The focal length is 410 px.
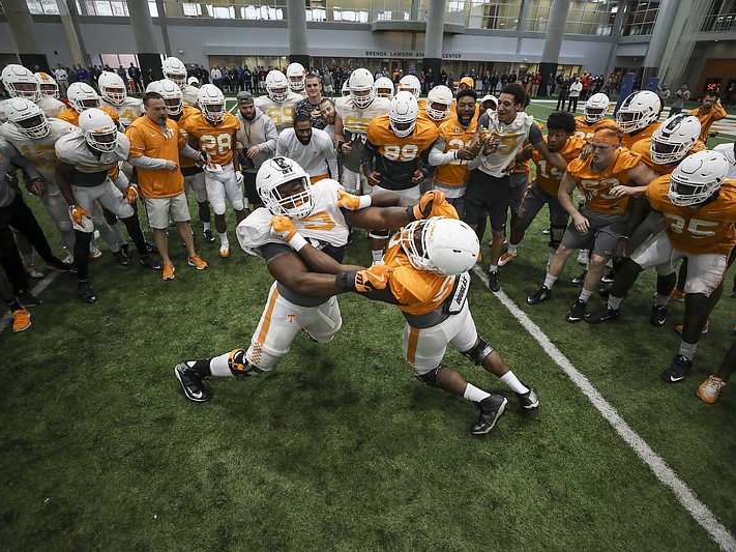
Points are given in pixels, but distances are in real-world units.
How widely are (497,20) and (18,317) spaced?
44.5 meters

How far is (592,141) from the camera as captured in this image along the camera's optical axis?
4480 millimetres

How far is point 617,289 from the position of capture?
16.3 ft

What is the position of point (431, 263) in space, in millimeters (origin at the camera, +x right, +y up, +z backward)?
(403, 79, -2635)

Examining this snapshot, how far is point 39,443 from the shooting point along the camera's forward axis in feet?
11.4

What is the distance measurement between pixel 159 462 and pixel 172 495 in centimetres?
35

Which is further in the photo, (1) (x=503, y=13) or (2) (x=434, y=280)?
(1) (x=503, y=13)

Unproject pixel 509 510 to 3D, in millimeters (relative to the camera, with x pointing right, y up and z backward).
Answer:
(1024, -1691, -2980)

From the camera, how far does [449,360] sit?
14.6 ft

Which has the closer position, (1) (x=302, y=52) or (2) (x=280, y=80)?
(2) (x=280, y=80)

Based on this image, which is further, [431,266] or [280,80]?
[280,80]

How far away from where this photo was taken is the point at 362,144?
6719 mm

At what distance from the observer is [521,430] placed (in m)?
3.61

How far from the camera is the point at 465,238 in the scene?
2518 mm

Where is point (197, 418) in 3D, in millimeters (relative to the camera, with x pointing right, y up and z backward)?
(-1542, -1289, -3716)

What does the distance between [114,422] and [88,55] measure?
41.6 m

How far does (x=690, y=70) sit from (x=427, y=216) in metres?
40.2

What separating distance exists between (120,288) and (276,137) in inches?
127

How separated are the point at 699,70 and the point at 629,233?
3760 cm

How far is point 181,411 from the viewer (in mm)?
3792

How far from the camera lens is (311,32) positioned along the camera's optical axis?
3605cm

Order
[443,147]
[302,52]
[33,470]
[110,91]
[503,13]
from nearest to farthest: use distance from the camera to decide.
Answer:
[33,470] < [443,147] < [110,91] < [302,52] < [503,13]

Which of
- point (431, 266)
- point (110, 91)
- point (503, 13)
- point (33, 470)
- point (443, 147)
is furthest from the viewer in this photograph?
point (503, 13)
